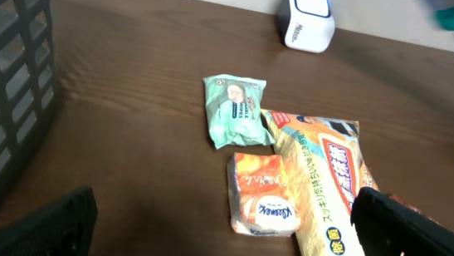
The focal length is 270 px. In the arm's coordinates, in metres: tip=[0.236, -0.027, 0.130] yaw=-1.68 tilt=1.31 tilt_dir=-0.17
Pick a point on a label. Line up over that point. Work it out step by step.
Label: pixel (280, 117)
Spot straight below the gripper: below the image
Gap right in the image ≈ 0.098 m
Gap up in the image ≈ 0.179 m
Image right, in the arm's axes = (cos(yaw), sin(yaw)) = (cos(-1.68), sin(-1.68)) = (-0.109, -0.994)
Image up, in the arm's axes = (-sin(yaw), cos(yaw)) = (0.994, -0.109)
Move = gap right × image right + gap up × image up = 0.098 × (-0.109, -0.994) + 0.179 × (0.994, -0.109) = (0.167, -0.117) m
Goal = tip + move = (0.236, -0.027) + (0.167, -0.117) = (0.403, -0.144) m
Distance to move = √(0.167² + (-0.117)²) = 0.204 m
Lined up before moving (within 0.02 m)? 0.204 ≥ 0.02, so no
